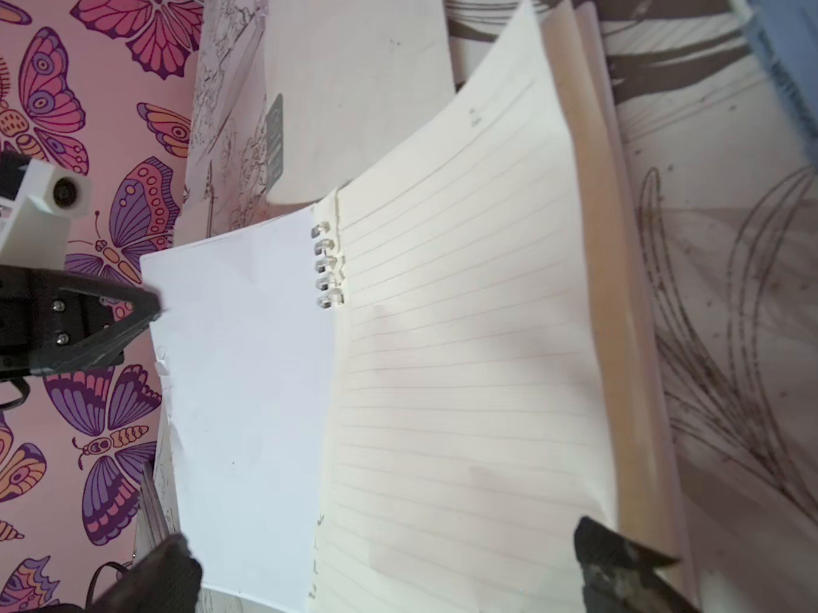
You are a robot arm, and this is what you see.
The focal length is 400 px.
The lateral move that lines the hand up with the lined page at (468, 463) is 28mm to the right.
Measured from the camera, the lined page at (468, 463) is 141mm away.
